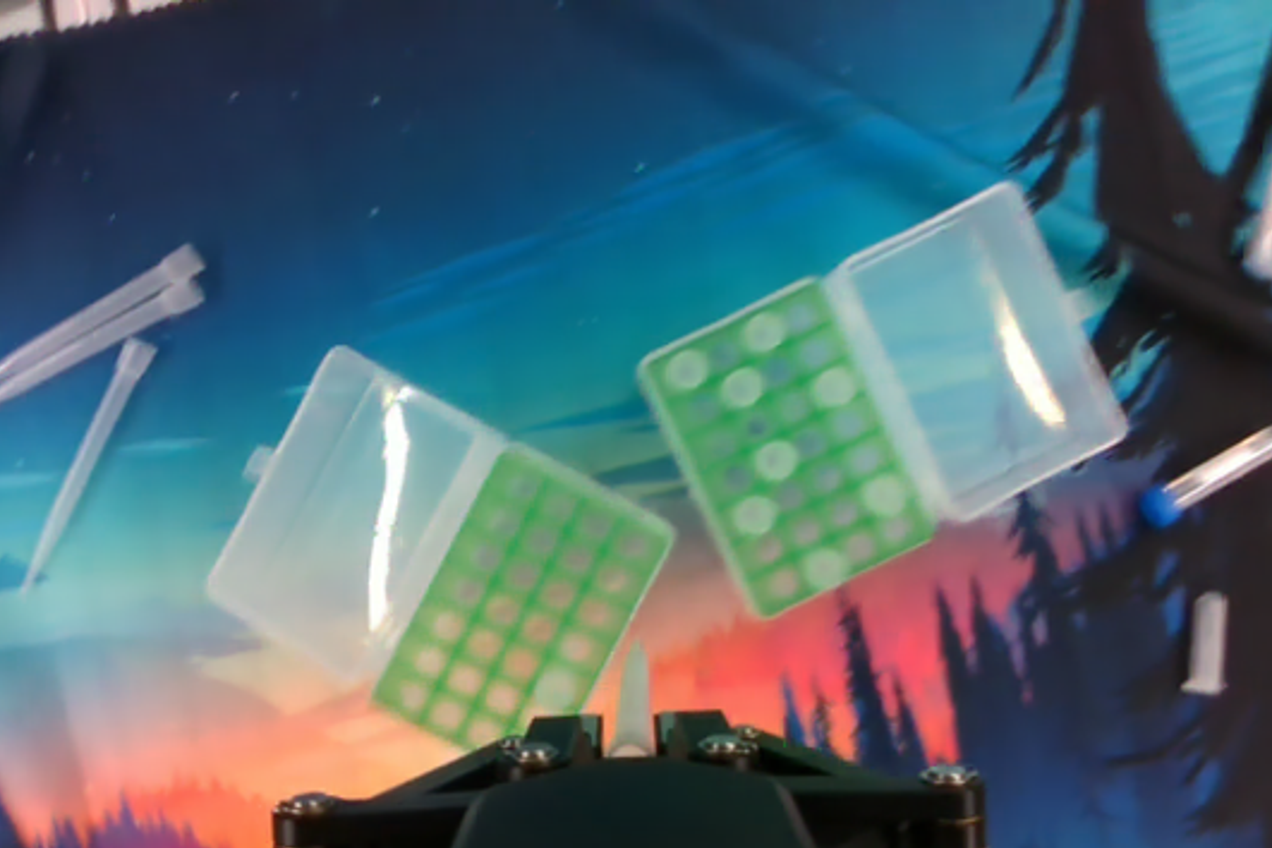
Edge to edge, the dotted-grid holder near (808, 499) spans 8.6 cm.
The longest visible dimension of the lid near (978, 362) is 15.2 cm.
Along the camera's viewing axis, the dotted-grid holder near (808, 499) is 46.6 cm out.
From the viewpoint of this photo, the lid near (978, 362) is 59.9 cm away.
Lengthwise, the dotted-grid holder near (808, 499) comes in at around 12.1 cm.
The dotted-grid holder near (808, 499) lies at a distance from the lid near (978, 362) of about 18.8 cm.
